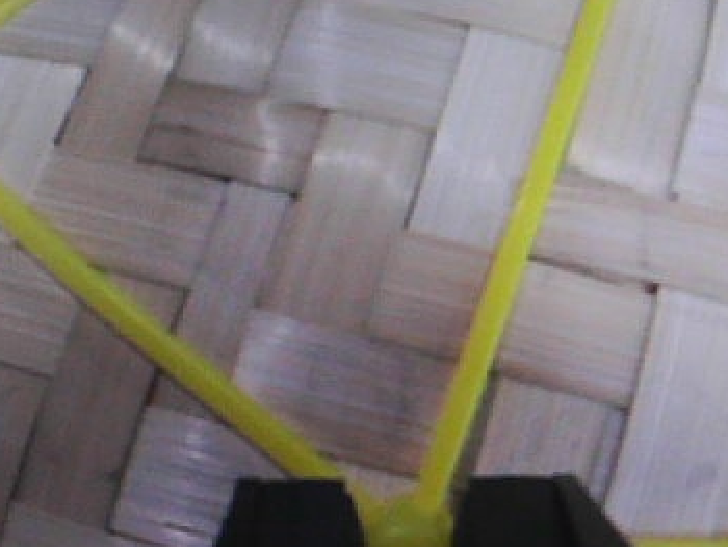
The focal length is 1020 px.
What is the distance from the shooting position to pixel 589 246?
0.465 ft

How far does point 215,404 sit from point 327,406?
15 millimetres

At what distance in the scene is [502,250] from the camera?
5.57 inches

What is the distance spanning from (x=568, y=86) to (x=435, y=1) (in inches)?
0.94

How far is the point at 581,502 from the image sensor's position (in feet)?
0.337

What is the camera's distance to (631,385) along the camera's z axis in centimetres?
13.7

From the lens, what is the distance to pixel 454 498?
0.141 meters

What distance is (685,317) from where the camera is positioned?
0.140 meters

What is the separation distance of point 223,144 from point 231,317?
0.083 feet

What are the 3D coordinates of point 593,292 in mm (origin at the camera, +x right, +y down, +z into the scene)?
(32, 3, 141)

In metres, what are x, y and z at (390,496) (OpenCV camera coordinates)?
(0.003, 0.029, 0.134)

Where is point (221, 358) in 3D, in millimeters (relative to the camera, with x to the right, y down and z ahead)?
(-19, 12, 140)

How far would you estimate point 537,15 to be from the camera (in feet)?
0.500

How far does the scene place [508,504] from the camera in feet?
0.355

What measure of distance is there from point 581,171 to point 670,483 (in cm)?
4.5

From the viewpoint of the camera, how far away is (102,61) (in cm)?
15.5

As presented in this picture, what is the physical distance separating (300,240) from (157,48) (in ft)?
0.122

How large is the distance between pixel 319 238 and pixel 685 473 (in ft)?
0.193
